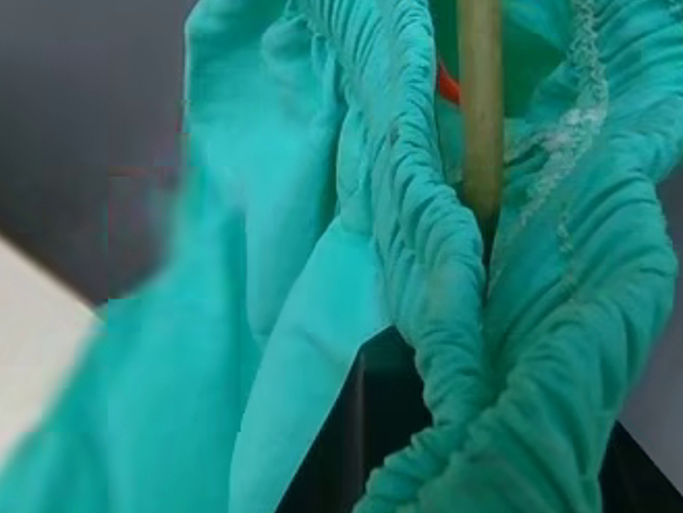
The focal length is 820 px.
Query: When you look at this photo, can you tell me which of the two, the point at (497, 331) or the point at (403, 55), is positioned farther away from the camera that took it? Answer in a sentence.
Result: The point at (403, 55) is farther.
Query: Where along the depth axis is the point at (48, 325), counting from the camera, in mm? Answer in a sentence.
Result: It's roughly 360 millimeters from the lens.
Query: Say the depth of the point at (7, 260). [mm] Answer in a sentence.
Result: That's 382 millimeters.
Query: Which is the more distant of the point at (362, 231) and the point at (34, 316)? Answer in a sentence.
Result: I'd go with the point at (34, 316).
